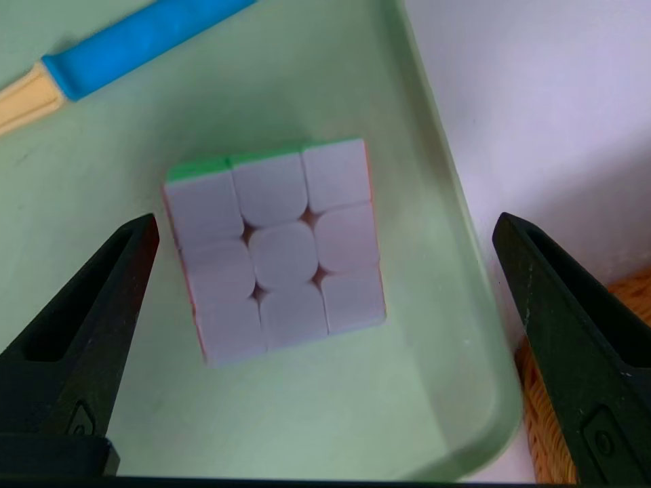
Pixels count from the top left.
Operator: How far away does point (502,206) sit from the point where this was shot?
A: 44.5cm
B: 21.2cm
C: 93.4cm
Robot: B
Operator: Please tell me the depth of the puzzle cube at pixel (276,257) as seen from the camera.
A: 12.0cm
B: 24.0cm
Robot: A
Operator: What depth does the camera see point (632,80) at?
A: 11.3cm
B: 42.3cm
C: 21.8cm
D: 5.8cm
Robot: C
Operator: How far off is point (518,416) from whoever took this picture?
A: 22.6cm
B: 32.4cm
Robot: A
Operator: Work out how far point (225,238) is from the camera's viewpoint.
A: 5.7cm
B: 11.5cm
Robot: B
